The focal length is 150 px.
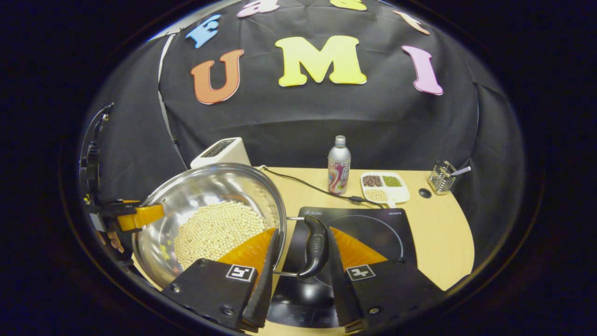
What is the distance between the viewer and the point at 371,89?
468 mm

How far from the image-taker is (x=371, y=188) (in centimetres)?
45.2

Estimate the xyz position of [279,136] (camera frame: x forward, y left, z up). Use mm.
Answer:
(659, 89, 182)

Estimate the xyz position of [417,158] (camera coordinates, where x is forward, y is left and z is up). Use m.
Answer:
(0.578, -0.594, 0.071)

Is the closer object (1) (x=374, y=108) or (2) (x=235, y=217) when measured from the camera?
(2) (x=235, y=217)

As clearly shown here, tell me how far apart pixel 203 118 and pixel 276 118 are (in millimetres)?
409

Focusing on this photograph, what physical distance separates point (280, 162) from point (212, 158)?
1.241ft

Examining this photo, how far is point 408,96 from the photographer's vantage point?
427 mm

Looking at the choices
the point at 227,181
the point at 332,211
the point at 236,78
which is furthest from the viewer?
the point at 236,78

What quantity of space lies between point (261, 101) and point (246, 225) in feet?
1.871

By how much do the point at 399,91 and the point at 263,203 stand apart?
67.8cm

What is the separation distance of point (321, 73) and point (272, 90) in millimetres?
219

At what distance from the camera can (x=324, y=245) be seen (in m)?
0.115

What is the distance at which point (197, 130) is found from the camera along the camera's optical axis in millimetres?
666

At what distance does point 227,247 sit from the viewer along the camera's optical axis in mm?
166

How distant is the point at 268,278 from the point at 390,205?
0.422 meters

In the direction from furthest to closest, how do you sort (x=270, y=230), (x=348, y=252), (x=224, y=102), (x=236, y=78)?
(x=224, y=102), (x=236, y=78), (x=270, y=230), (x=348, y=252)

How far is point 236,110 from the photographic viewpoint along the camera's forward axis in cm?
59.6

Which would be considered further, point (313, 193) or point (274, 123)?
point (274, 123)

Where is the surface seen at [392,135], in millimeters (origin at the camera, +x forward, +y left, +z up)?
(556, -412, 181)

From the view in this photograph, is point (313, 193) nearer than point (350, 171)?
Yes

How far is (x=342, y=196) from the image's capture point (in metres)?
0.447

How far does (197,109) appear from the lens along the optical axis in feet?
1.939
